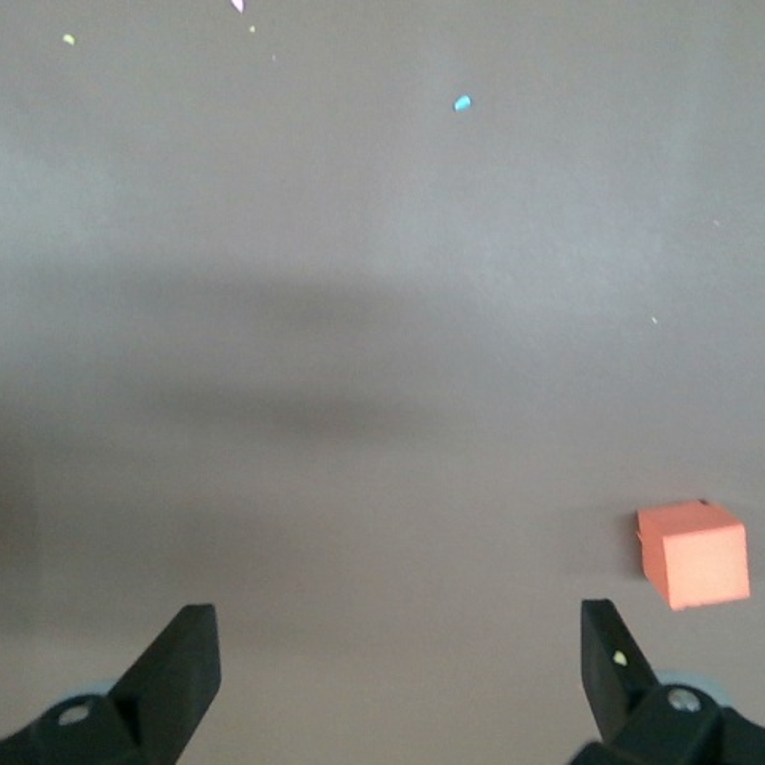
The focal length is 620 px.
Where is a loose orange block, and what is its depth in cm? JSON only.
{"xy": [694, 555], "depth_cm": 45.8}
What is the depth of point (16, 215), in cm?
46.4
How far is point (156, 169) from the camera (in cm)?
45.9
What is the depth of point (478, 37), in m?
0.444
